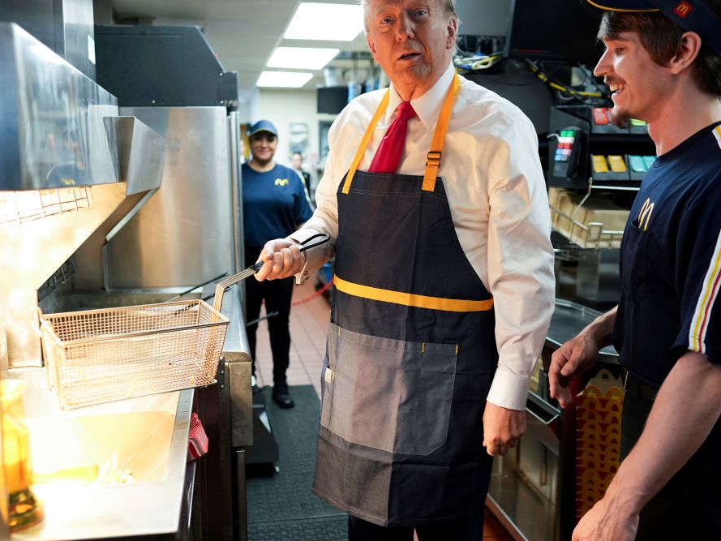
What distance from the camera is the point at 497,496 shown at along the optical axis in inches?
115

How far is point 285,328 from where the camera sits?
179 inches

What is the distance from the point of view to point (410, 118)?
1.67 m

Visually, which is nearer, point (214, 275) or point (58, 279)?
point (58, 279)

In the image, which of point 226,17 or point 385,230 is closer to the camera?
point 385,230

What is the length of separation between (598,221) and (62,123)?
2197 mm

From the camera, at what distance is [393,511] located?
1615 mm

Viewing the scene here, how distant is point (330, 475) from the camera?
1.74 meters

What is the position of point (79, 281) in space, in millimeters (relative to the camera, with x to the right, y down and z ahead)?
(-1157, 43, 2827)

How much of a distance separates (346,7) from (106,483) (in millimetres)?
5418

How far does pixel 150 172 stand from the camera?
2.03 m

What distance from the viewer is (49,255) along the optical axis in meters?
1.78

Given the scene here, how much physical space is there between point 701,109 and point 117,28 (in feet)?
8.58

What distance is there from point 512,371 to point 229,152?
1.99m

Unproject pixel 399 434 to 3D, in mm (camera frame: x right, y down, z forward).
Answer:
(91, 381, 1594)

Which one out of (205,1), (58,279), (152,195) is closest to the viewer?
(58,279)

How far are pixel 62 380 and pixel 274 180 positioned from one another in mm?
3368

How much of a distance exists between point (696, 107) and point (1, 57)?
4.12ft

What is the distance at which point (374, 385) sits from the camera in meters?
1.61

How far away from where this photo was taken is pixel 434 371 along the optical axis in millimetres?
1573

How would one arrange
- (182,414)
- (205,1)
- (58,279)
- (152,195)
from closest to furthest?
(182,414) < (58,279) < (152,195) < (205,1)

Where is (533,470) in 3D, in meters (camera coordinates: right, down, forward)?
(0.70, 0.81, 2.78)

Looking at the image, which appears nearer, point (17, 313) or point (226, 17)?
point (17, 313)
